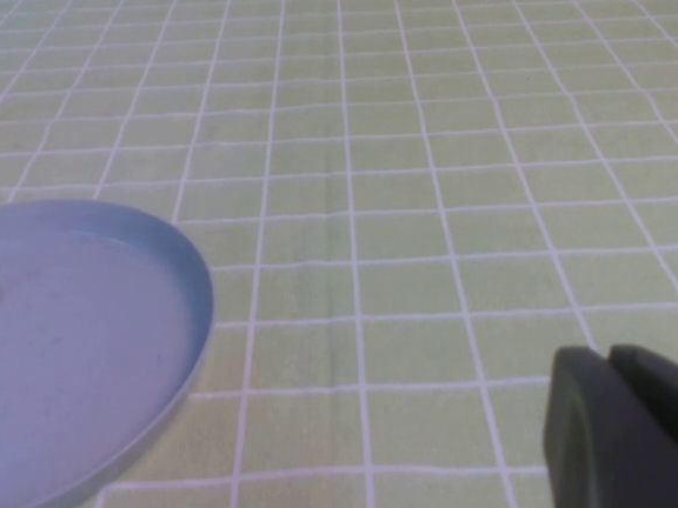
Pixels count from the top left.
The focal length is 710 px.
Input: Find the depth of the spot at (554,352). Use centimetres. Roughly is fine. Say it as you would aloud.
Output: thirty centimetres
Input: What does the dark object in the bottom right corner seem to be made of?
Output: It looks like dark plastic or rubber, though it is too blurry to be certain.
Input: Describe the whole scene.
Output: A pale green surface with a grid of light lines fills most of the view. A round, grey-blue plate is partly visible on the left. Dark parts, probably the gripper's fingers, show in the bottom right corner.
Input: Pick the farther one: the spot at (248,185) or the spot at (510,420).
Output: the spot at (248,185)
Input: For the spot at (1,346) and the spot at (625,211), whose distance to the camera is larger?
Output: the spot at (625,211)
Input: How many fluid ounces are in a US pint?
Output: 16 fluid ounces
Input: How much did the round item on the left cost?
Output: The photo doesn't show its price, so I can't tell.
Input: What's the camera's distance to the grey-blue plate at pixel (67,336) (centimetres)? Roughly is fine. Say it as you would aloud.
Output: thirty-one centimetres
